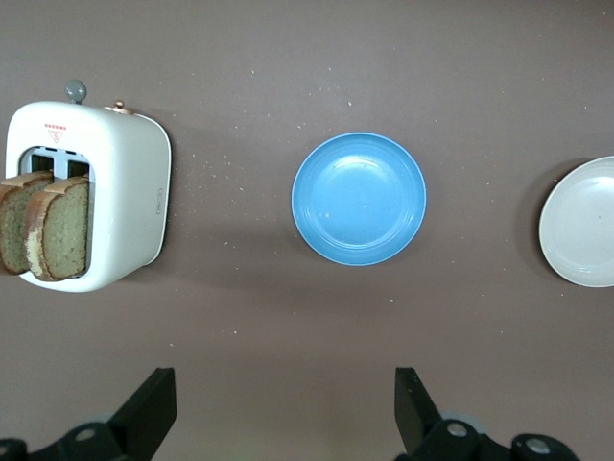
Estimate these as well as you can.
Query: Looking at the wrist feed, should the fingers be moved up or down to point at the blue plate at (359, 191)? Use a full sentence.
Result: In the camera picture, the vertical way to aim at the blue plate at (359, 191) is up.
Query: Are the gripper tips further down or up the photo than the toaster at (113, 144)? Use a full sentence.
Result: In the photo, the gripper tips appear further down.
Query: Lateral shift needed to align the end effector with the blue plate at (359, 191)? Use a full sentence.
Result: In the left-right direction, the blue plate at (359, 191) is displaced from the claw by 84mm to the right.
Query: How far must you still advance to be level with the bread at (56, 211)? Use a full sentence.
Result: Along the tool axis, the bread at (56, 211) sits beyond the tool tip by 217mm.
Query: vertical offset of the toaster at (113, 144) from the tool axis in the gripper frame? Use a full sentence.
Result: The up/down move of the end effector in its own frame that lines it up with the toaster at (113, 144) is 141mm up.
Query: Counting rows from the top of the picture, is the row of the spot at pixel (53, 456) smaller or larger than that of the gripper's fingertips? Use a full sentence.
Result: The row number is larger for the spot at pixel (53, 456).
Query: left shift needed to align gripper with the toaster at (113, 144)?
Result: Yes.
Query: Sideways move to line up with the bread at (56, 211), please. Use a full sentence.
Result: The left/right gap between the gripper fingers and the bread at (56, 211) measures 249mm to the left.
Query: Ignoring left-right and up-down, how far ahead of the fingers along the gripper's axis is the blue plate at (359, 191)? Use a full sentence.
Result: The forward distance from the fingertips along the gripper's pointing direction to the blue plate at (359, 191) is 411mm.
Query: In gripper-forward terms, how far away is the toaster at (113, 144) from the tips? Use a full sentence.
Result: In the gripper's forward direction, the gap from the tips to the toaster at (113, 144) measures 265mm.
